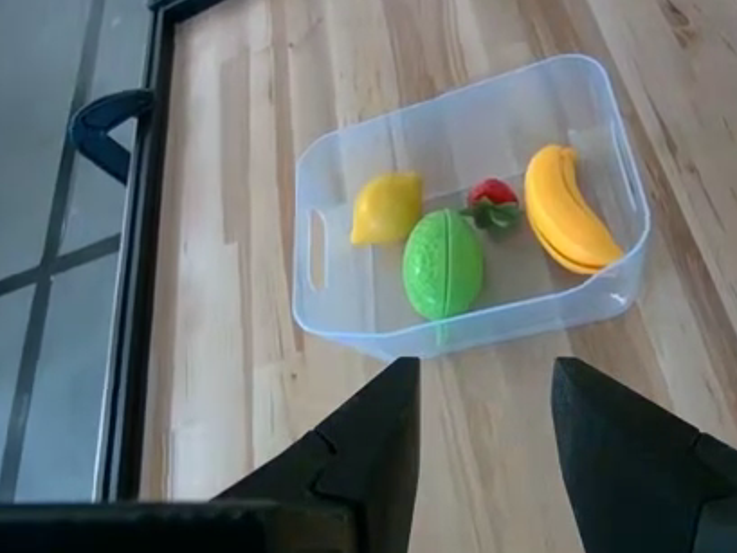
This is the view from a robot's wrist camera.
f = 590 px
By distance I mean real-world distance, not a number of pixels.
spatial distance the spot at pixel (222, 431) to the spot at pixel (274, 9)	41.4 cm
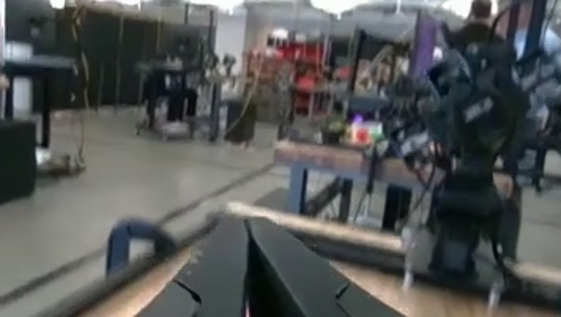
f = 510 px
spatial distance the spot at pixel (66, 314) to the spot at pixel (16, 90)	358.4 cm
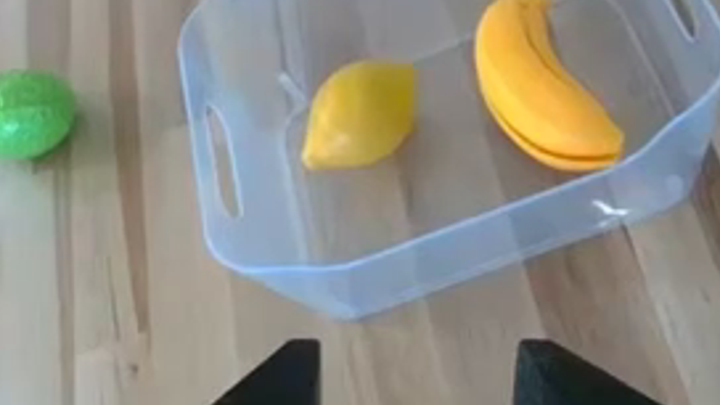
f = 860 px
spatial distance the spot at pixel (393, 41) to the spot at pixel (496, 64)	8.1 cm
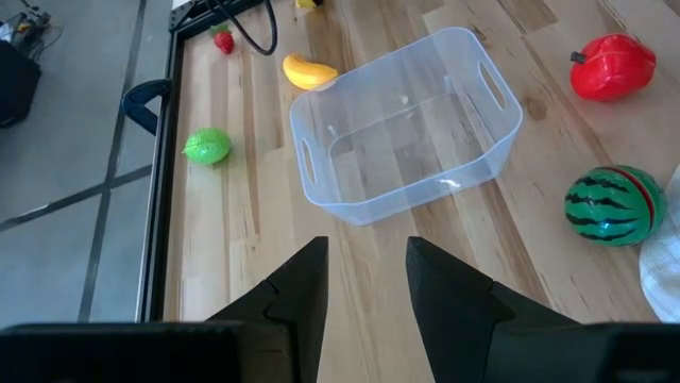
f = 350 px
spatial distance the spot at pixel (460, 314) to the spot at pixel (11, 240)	297.3 cm
